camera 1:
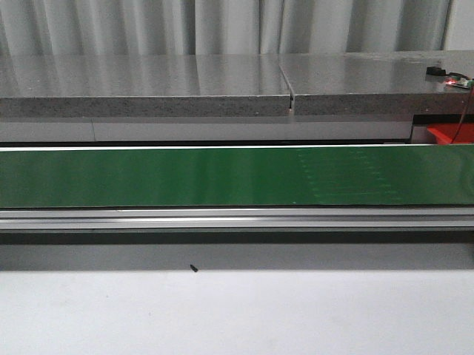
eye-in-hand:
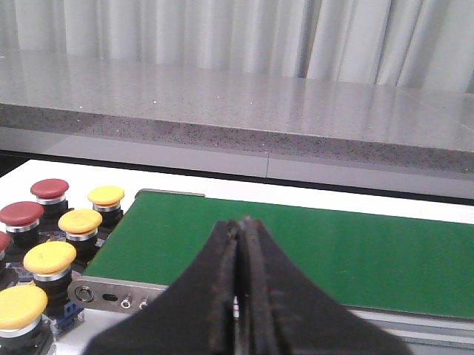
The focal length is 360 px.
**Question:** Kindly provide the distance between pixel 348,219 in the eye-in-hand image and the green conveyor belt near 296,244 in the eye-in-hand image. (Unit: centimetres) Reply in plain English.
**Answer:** The direct distance between pixel 348,219 in the eye-in-hand image and the green conveyor belt near 296,244 in the eye-in-hand image works out to 8.6 centimetres.

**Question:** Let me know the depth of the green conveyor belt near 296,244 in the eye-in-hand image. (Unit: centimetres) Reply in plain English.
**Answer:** In camera coordinates, the green conveyor belt near 296,244 in the eye-in-hand image has a depth of 35.0 centimetres.

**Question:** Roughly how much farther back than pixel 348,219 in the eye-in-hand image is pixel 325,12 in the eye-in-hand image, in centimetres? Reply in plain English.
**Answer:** Compared with pixel 348,219 in the eye-in-hand image, pixel 325,12 in the eye-in-hand image is farther from the lens by 64.5 centimetres.

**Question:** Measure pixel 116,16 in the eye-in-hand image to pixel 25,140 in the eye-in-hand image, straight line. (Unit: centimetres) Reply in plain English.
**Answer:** The straight-line distance between pixel 116,16 in the eye-in-hand image and pixel 25,140 in the eye-in-hand image is 54.0 centimetres.

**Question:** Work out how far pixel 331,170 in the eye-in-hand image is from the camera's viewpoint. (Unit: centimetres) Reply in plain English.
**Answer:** Pixel 331,170 in the eye-in-hand image sits 62.4 centimetres from the camera.

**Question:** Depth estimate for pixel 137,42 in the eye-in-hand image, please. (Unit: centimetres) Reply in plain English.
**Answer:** Pixel 137,42 in the eye-in-hand image has a depth from the camera of 109.7 centimetres.

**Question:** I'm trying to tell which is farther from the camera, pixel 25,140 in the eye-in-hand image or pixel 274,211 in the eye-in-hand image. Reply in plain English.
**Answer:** Comparing how far pixel 25,140 in the eye-in-hand image and pixel 274,211 in the eye-in-hand image are from the camera, the farther is pixel 25,140 in the eye-in-hand image.

